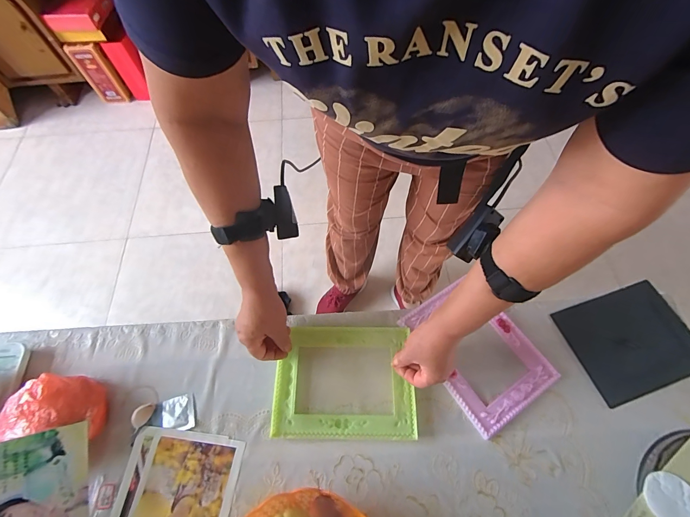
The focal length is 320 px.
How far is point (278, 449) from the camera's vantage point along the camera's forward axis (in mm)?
461

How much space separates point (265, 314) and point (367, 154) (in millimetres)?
314

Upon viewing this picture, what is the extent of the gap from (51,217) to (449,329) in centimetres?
155.3

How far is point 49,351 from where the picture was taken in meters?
0.52

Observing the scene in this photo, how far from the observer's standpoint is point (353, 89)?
221 millimetres

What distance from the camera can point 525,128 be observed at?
212mm

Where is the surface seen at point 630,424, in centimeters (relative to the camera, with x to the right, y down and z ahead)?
(41.9, 24.4, 47.1)

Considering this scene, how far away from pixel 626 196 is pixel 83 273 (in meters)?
1.46

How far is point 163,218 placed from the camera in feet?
4.10

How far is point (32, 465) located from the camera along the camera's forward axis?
1.336 ft

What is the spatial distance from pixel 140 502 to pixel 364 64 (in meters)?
0.59

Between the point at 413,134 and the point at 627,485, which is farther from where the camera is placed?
the point at 627,485

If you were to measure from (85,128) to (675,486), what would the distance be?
6.868ft

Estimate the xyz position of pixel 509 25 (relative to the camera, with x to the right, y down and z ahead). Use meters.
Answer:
(0.085, -0.121, 0.166)

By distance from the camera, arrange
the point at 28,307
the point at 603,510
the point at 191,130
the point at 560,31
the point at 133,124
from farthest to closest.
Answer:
the point at 133,124 → the point at 28,307 → the point at 603,510 → the point at 191,130 → the point at 560,31

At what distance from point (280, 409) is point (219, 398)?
99 millimetres

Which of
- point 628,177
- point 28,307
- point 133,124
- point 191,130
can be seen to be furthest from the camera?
point 133,124

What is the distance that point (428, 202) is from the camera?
0.66 m

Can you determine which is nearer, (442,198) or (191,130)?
(191,130)

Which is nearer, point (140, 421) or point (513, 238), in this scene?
point (513, 238)

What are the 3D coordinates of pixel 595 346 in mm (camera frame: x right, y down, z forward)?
(402, 142, 515)

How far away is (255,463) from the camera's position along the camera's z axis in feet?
1.49

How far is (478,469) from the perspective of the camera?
449 mm
